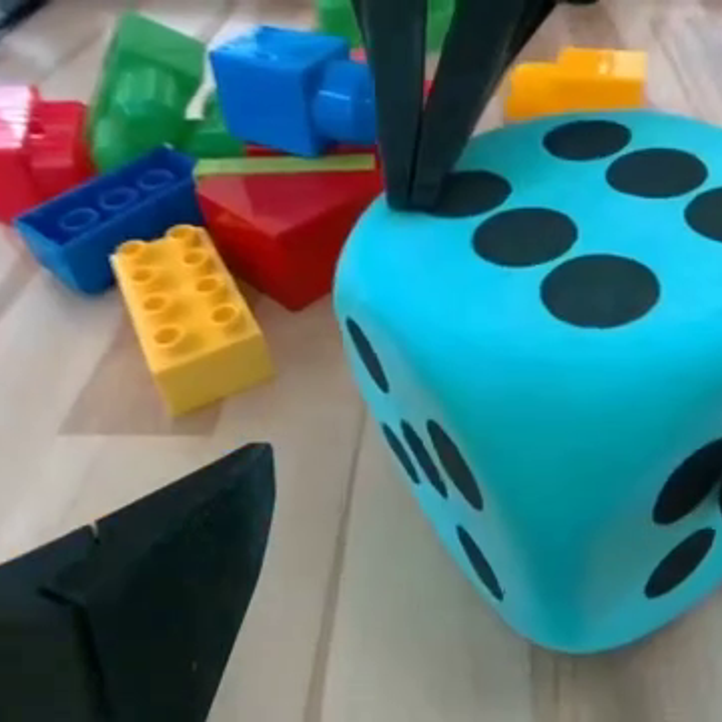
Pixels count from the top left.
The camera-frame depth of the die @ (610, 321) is 8.9 cm.
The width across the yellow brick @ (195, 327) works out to 3.1 cm.
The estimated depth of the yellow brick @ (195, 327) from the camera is 18.9 cm.
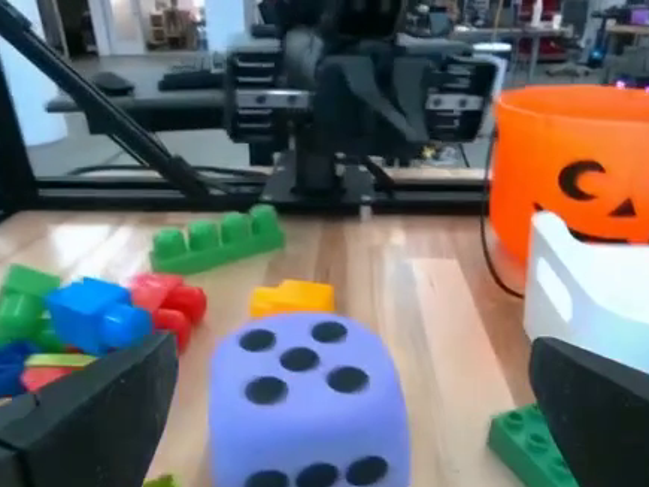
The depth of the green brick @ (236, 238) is 45.2 cm.
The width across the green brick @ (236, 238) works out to 3.9 cm.
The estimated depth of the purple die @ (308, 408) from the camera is 17.7 cm.
